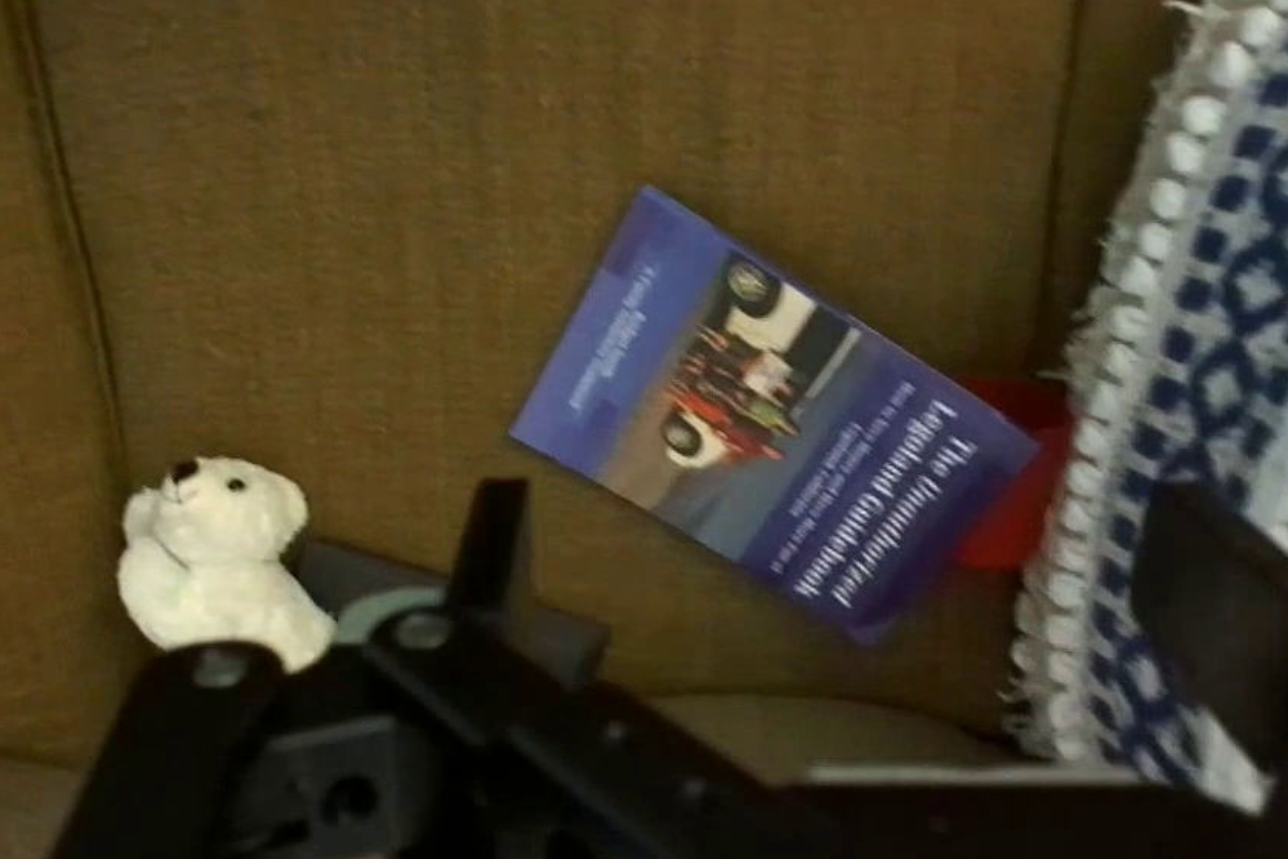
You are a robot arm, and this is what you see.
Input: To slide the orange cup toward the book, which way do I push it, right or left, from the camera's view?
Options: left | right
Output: left
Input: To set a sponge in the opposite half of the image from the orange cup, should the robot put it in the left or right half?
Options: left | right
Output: left
